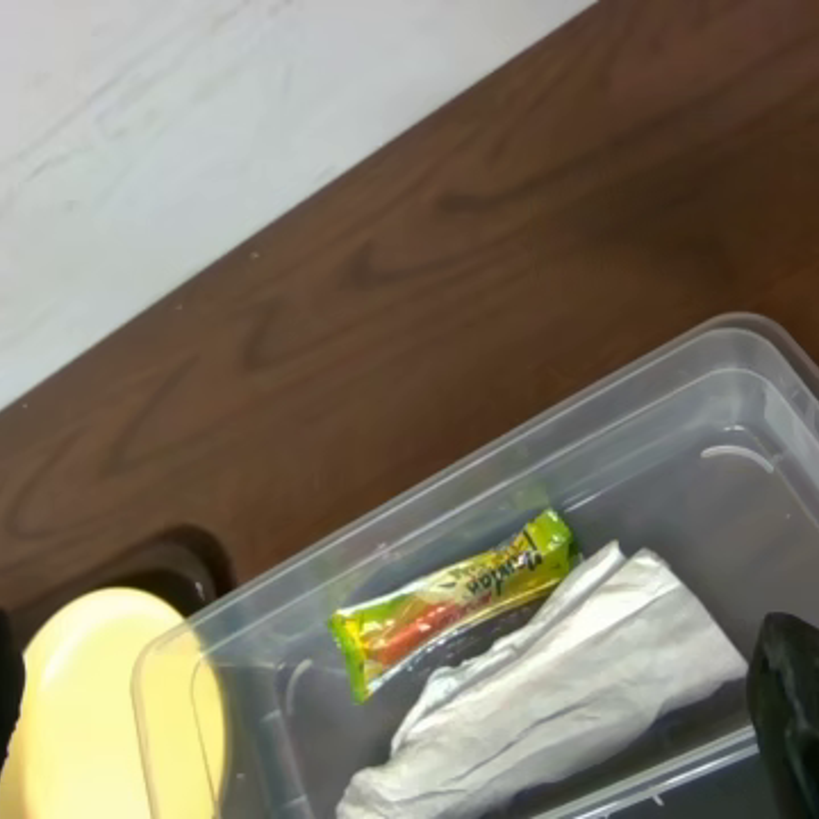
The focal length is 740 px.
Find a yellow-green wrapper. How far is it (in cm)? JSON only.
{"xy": [497, 581], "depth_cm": 35.4}
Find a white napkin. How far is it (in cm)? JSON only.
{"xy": [622, 651], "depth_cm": 32.1}
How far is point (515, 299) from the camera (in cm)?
42.8
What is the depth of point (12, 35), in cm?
37.3
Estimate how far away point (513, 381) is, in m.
0.413
